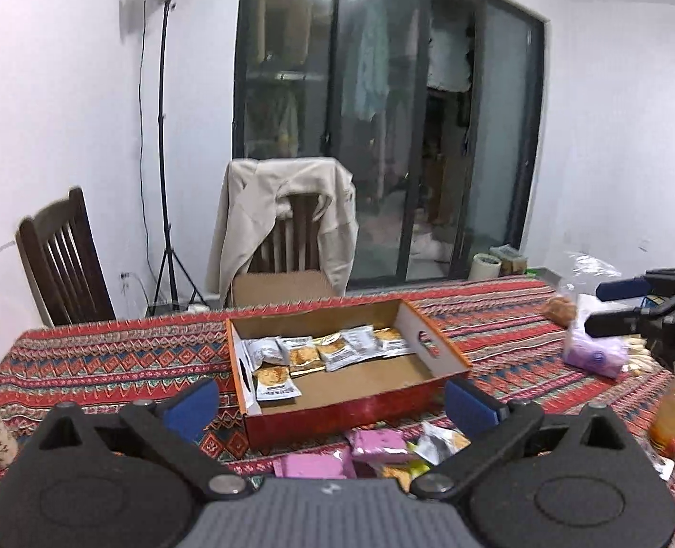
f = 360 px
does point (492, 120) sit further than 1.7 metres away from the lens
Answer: yep
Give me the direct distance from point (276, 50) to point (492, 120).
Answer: ~1.58 metres
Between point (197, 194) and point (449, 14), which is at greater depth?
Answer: Probably point (449, 14).
